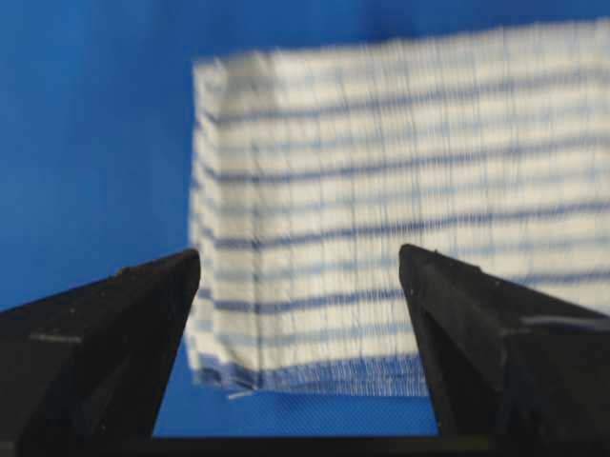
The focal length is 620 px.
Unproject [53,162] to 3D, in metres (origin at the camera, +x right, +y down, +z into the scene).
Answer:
(-0.116, -0.035, 0.290)

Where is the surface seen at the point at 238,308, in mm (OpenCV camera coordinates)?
(-24, 28, 241)

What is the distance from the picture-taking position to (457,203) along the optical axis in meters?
0.24

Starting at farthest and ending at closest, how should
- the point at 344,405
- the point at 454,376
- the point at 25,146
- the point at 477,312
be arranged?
the point at 25,146, the point at 344,405, the point at 454,376, the point at 477,312

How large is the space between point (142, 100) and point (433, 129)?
0.445ft

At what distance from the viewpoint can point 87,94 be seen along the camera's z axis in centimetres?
29.8

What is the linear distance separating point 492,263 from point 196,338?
117mm

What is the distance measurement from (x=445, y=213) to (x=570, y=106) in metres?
0.06

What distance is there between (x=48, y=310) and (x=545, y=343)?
0.07 meters

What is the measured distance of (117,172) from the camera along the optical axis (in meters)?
0.28

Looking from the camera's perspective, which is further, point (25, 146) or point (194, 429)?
point (25, 146)

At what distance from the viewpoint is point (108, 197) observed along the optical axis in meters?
0.28

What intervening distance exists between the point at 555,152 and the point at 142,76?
0.19 m

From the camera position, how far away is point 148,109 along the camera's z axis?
289mm

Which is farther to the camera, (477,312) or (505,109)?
(505,109)

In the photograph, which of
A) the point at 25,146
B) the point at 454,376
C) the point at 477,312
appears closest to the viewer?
the point at 477,312

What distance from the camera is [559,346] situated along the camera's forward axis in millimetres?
84

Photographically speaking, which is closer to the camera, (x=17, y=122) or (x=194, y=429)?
(x=194, y=429)

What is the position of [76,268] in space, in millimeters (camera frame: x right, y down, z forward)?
(-98, 14, 272)

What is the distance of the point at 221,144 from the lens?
0.26 m

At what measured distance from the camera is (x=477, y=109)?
0.25m

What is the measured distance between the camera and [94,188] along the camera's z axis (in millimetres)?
282
